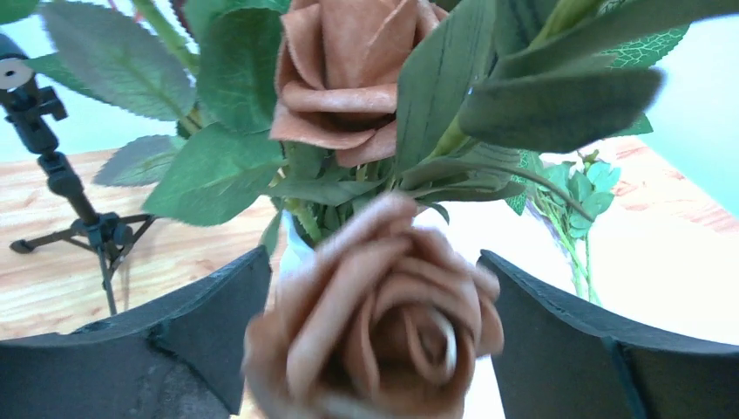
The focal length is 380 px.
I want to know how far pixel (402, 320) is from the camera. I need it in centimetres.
7.3 cm.

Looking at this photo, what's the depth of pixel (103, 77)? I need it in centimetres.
10.1 cm.

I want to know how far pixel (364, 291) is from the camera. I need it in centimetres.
7.0 cm.

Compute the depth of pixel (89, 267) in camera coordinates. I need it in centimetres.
41.6 cm.

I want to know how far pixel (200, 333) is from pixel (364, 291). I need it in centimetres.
4.6 cm.

